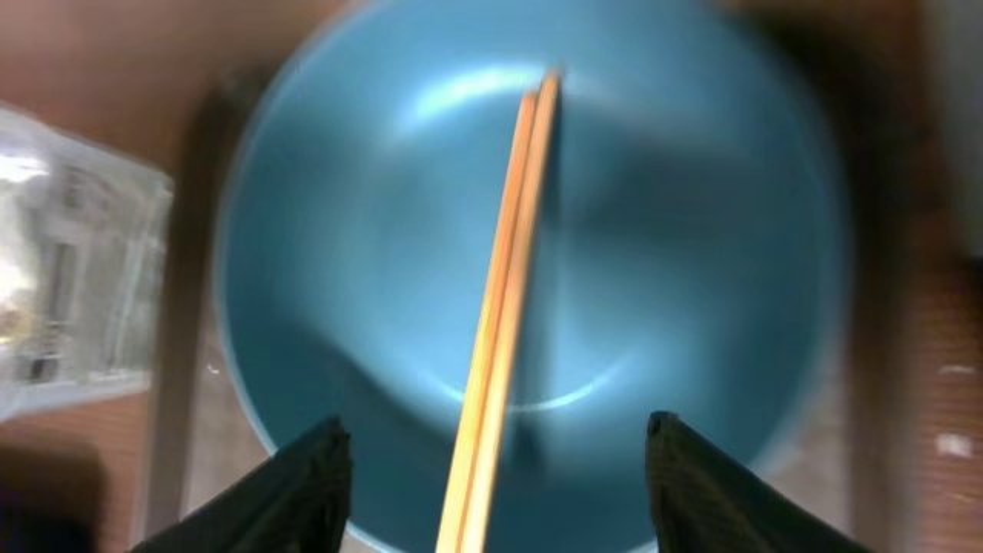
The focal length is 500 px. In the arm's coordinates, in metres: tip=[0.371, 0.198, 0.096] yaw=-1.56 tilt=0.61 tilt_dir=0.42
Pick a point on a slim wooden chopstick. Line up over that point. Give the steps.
Slim wooden chopstick: at (469, 429)
Where the gripper would land: (559, 397)
Offset right in the picture ~ -0.021 m
Offset up in the picture ~ -0.006 m
Picture right, in the arm's axes = (cos(yaw), sin(yaw)) = (cos(-1.56), sin(-1.56)) = (0.011, -1.000)
Picture up, in the arm's axes = (-sin(yaw), cos(yaw)) = (1.000, 0.011)
Move = offset right * picture right + offset up * picture up = -0.021 * (0.011, -1.000) + (-0.006) * (1.000, 0.011) = (-0.006, 0.021) m
Target = tip + move = (0.371, 0.198) + (-0.006, 0.021) = (0.365, 0.219) m
Length of the move = sqrt((-0.006)**2 + 0.021**2) = 0.022 m
Lined up before moving (within 0.02 m)? 0.022 >= 0.02, so no
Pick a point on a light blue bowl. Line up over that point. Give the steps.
Light blue bowl: at (687, 292)
Where the gripper would land: (559, 397)
Offset right in the picture ~ 0.048 m
Offset up in the picture ~ 0.039 m
Picture right, in the arm's axes = (cos(yaw), sin(yaw)) = (cos(-1.56), sin(-1.56)) = (0.011, -1.000)
Picture up, in the arm's axes = (-sin(yaw), cos(yaw)) = (1.000, 0.011)
Move = offset right * picture right + offset up * picture up = 0.048 * (0.011, -1.000) + 0.039 * (1.000, 0.011) = (0.040, -0.048) m
Target = tip + move = (0.371, 0.198) + (0.040, -0.048) = (0.411, 0.150) m
Length of the move = sqrt(0.040**2 + (-0.048)**2) = 0.062 m
Lined up before moving (within 0.02 m)? 0.062 >= 0.02, so no
